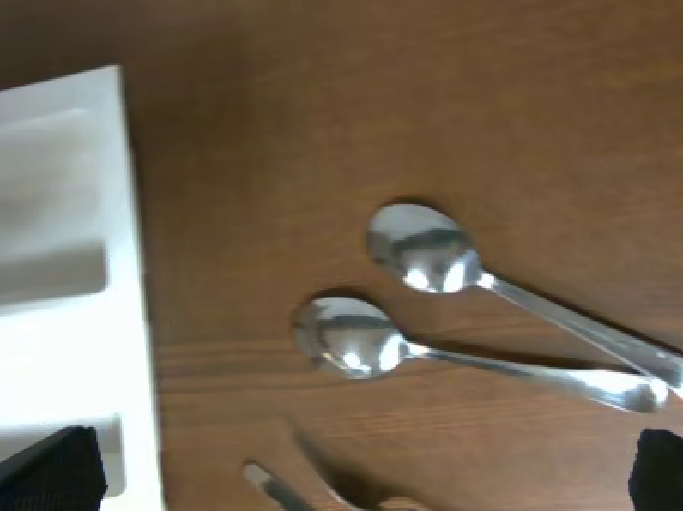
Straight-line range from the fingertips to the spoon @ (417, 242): 21.0cm.
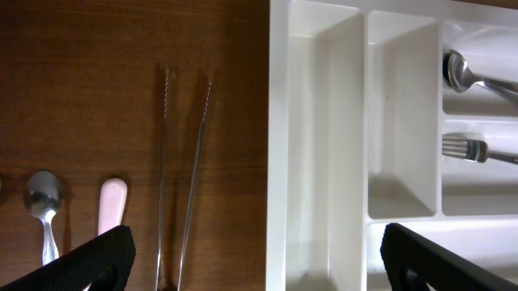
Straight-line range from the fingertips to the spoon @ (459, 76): 32.4cm.
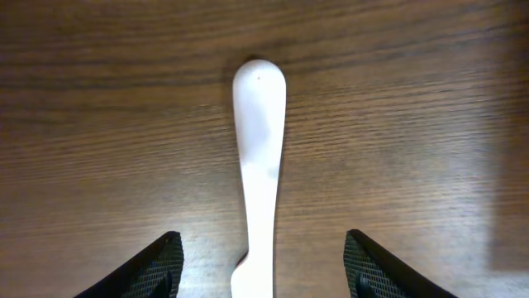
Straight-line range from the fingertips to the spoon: 6.2cm.
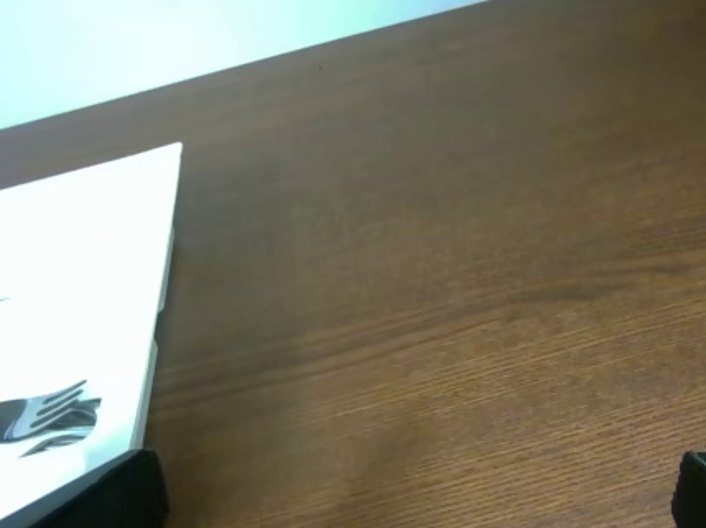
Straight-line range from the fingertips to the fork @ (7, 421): 28.9cm.
